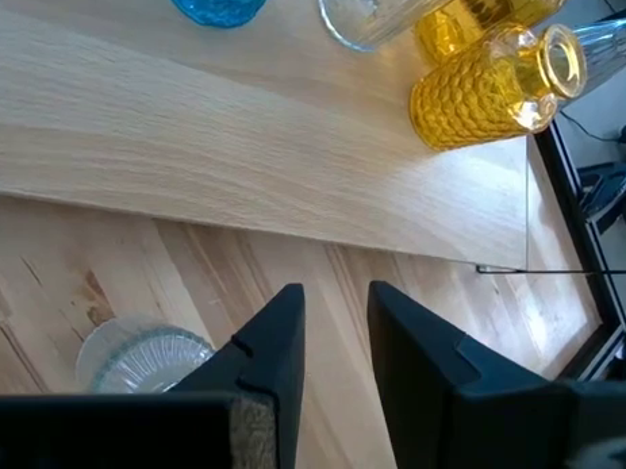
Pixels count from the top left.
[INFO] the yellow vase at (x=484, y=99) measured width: 2.5 in
